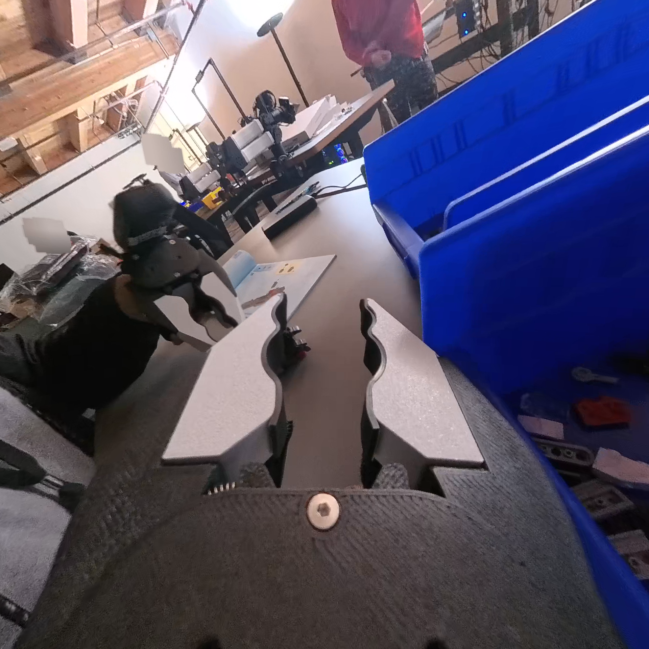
How far off is the spot at pixel [62, 94] from whoever took this picture (m)?
Answer: 4.14 metres
How far into the scene is the spot at pixel [290, 11], counting from the camera (m)?
Answer: 3.41 metres
Let me know the depth of the spot at pixel [398, 206]. [m]
Answer: 0.31 metres
Quick one: depth of the spot at pixel [214, 34] (m)?
Answer: 4.15 metres
Give me the range from the camera to the spot at pixel [48, 8]. [m]
Answer: 3.51 metres
How much distance separates the camera from the spot at pixel [477, 138] (m)?
Answer: 0.27 metres
How far is it from the spot at pixel [477, 138] over to the spot at pixel [148, 279] (m)?
Answer: 0.37 metres
How far apart, point to point, are the spot at pixel [214, 34] and the spot at pixel [398, 206] (m)?
Answer: 6.01 metres
